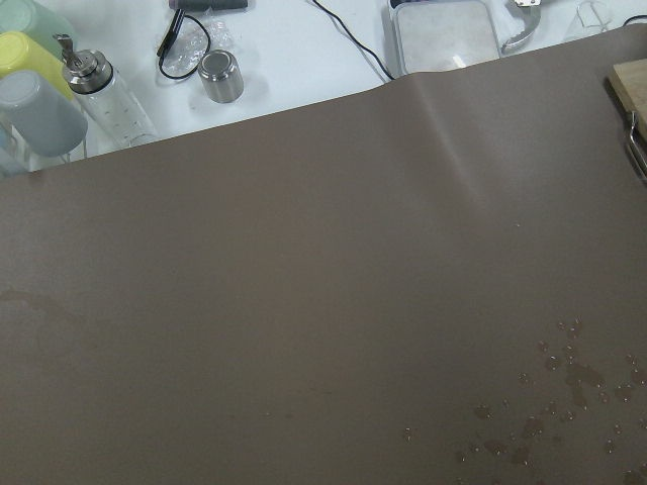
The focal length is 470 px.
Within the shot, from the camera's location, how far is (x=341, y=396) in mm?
437

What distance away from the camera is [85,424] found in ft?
1.44

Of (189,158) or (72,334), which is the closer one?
(72,334)

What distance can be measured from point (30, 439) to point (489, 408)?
1.396 ft

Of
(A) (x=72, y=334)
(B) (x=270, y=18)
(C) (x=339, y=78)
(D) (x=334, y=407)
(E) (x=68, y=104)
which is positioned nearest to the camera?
(D) (x=334, y=407)

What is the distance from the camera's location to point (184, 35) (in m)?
0.74

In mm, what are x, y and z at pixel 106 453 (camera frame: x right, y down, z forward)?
(-199, 190, 429)

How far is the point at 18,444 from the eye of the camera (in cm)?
43.6

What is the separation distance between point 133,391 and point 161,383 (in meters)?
0.03

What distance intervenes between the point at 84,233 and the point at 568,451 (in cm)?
52.3

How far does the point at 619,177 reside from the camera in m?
0.50

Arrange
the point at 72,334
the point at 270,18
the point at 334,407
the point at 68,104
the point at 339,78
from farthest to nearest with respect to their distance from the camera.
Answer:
1. the point at 270,18
2. the point at 339,78
3. the point at 68,104
4. the point at 72,334
5. the point at 334,407

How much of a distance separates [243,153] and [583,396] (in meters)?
0.42

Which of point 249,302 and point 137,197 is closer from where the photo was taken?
point 249,302

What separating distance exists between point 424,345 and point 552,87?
13.56 inches

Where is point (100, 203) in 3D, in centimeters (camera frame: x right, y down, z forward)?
(-24.9, -4.6, 52.4)

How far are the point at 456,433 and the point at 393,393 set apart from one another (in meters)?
0.06

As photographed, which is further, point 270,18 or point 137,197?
point 270,18

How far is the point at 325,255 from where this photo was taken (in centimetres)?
48.9

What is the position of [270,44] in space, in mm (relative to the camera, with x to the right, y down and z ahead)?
(-84, -312, 732)

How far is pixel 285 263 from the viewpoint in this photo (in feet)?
1.60

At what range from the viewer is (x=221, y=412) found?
1.433ft

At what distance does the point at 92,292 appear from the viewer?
487 millimetres
